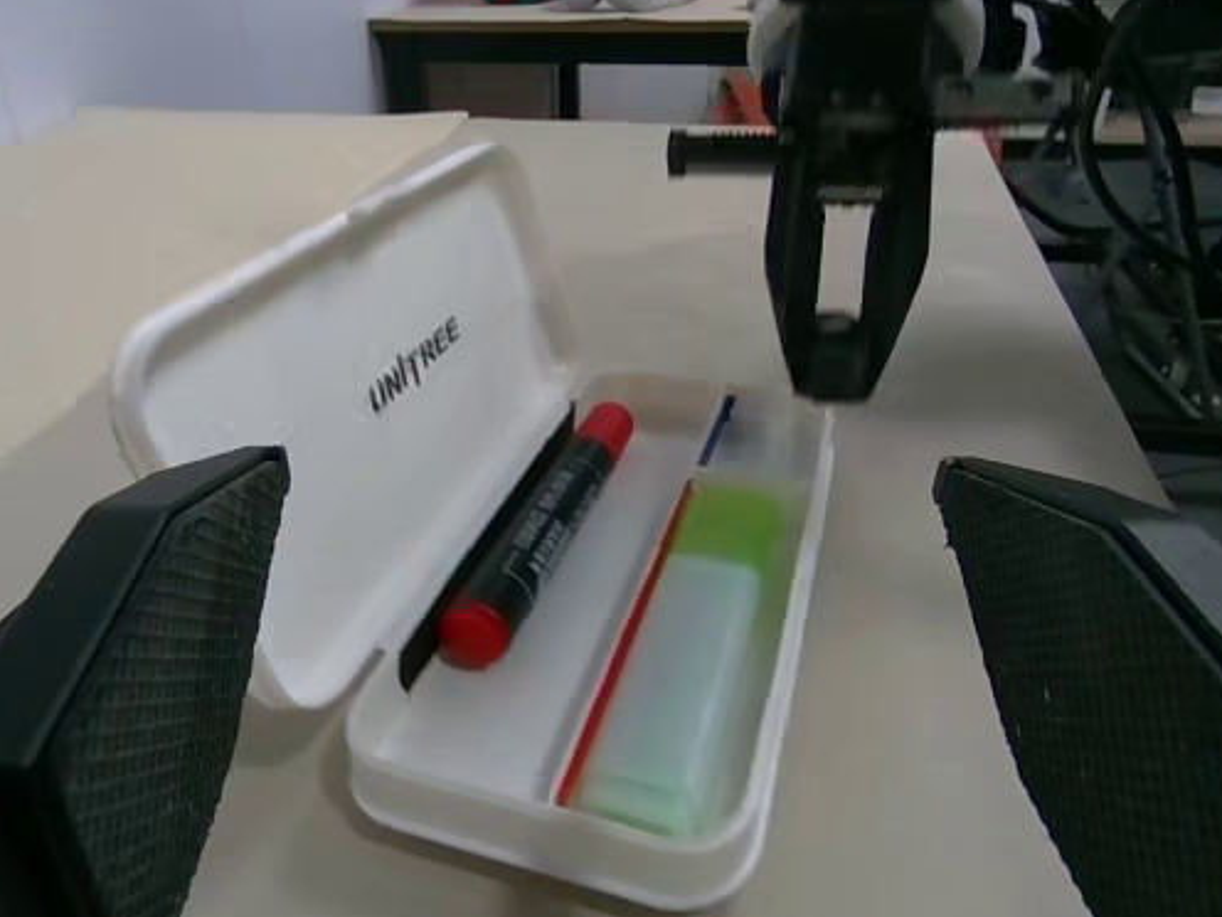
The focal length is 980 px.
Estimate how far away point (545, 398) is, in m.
0.323
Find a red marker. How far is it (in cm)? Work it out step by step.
Pixel: (526, 536)
Edge pixels: (515, 519), (562, 554)
Span in pixels = √((562 - 515)² + (554 - 519)²) = 59 px
True span ≈ 1.6 cm
Depth = focal length · true span / span in pixels = 980 · 1.6 / 59 = 26.6 cm
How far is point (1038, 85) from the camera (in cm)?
25.9
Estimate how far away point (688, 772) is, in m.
0.202
